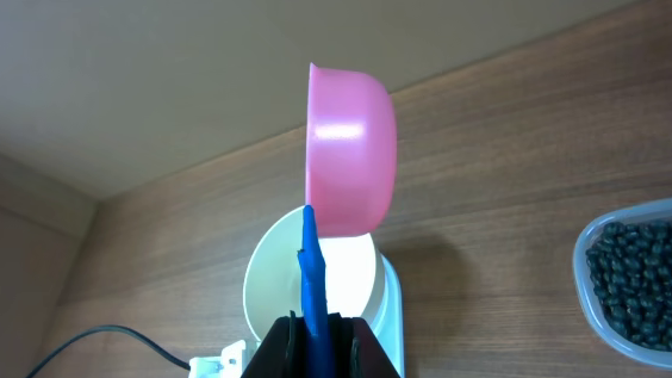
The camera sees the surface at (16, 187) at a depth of 84 centimetres.
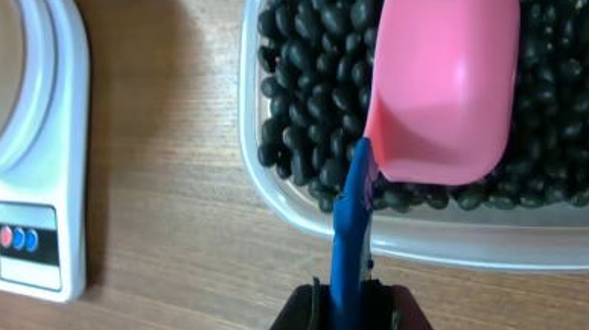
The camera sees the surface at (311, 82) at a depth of 17 centimetres.
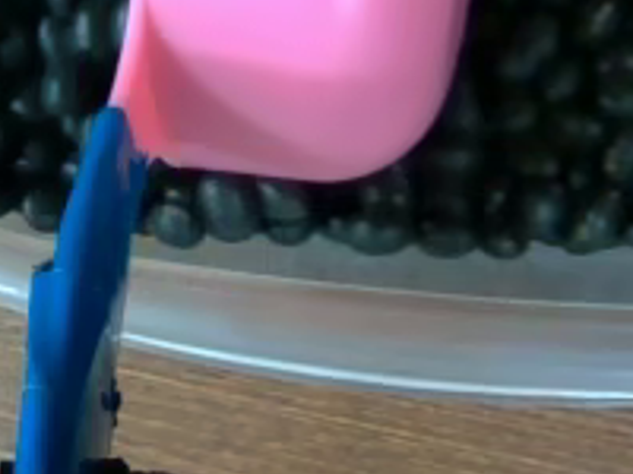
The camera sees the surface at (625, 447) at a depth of 21 centimetres.
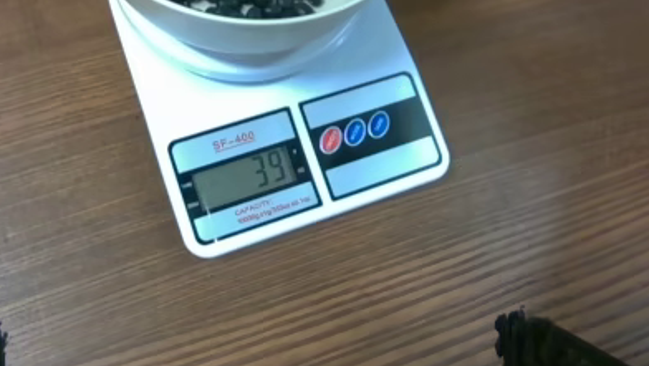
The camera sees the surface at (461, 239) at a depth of 31 centimetres.
